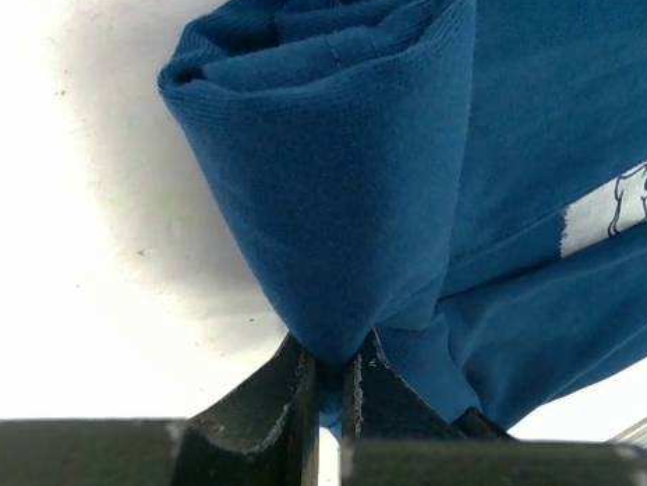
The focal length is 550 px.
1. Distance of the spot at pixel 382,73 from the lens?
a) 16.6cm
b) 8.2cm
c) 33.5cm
b
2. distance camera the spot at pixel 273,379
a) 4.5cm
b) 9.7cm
b
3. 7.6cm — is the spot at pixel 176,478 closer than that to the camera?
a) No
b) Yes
b
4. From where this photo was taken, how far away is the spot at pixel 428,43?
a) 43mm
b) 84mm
b
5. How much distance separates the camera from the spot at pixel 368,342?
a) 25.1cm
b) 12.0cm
b
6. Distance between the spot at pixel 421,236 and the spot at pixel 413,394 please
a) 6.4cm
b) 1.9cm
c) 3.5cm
c
